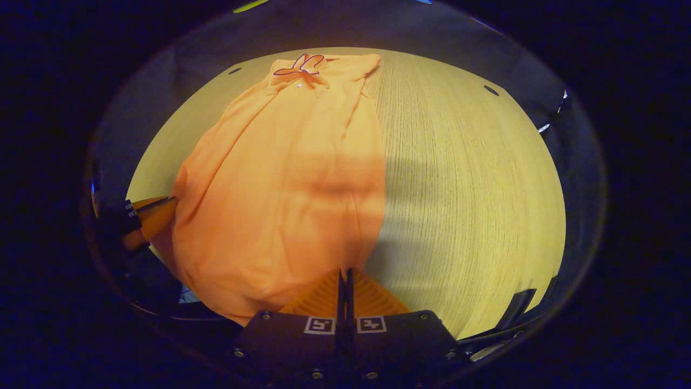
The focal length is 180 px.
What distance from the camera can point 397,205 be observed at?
14.6 cm

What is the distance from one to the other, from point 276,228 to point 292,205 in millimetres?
27

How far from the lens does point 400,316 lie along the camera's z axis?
0.215 feet

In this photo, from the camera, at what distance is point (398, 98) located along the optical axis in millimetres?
204

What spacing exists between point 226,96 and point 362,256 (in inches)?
17.15

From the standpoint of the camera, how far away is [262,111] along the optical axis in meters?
0.195

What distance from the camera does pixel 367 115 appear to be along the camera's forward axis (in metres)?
0.184

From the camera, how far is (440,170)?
0.157 metres

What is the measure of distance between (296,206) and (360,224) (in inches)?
2.30

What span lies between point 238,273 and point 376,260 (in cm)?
12.7

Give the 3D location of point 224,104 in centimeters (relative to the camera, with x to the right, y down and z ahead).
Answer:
(-24.4, -21.4, 23.1)

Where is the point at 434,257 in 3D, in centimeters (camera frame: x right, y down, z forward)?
(7.6, 5.8, 12.8)

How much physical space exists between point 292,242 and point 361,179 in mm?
87

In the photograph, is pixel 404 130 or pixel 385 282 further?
pixel 404 130

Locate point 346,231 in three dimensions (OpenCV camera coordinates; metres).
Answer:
(0.000, 0.030, 0.138)

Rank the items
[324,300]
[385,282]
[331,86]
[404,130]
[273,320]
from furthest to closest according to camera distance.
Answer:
[331,86]
[404,130]
[385,282]
[324,300]
[273,320]

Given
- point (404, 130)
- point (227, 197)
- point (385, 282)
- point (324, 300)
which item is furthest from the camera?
point (404, 130)

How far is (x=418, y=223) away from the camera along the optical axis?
0.139m

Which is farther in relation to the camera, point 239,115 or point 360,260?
point 239,115

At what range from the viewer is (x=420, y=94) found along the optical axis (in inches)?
8.33

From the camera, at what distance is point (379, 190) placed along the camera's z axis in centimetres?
15.1

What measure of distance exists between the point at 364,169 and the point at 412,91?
0.656 feet

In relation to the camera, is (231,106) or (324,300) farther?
(231,106)
